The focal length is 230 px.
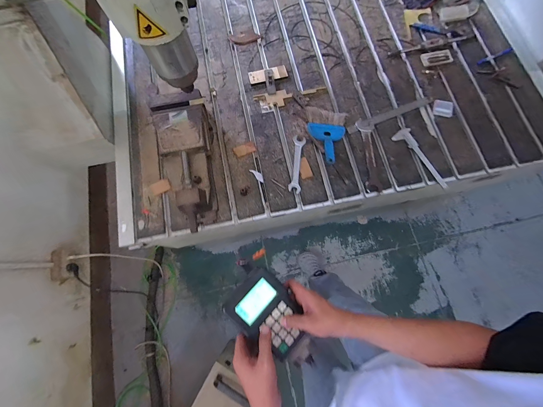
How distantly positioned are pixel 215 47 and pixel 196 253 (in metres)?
1.040

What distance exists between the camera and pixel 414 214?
56.96 inches

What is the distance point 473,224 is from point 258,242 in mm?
1338

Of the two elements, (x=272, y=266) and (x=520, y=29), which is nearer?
(x=520, y=29)

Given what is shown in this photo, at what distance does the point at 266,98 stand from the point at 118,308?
1381 mm

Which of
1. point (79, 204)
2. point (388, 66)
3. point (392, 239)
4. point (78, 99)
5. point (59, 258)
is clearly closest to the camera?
point (78, 99)

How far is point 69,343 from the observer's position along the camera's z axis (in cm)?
105.7

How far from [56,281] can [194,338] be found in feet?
2.403

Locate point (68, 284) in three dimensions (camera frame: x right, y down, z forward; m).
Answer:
(-0.971, 0.385, 1.108)

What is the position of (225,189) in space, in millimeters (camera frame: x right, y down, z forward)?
(-144, -43, 725)

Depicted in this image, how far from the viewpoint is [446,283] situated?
1.365m

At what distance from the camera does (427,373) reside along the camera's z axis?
13.75 inches

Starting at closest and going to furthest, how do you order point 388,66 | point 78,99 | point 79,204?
point 78,99 → point 388,66 → point 79,204

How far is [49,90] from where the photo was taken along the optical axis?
653 millimetres

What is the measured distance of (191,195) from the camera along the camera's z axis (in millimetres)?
608

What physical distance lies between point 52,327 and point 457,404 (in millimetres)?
1412

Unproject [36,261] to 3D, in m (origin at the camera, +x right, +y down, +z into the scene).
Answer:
(-0.999, 0.247, 0.987)

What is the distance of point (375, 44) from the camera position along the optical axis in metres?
0.855

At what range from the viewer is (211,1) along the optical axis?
3.000 feet

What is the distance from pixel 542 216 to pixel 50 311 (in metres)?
2.706

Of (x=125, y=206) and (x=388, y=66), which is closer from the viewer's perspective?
(x=125, y=206)

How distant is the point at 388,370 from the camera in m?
0.408

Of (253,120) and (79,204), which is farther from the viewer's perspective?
(79,204)
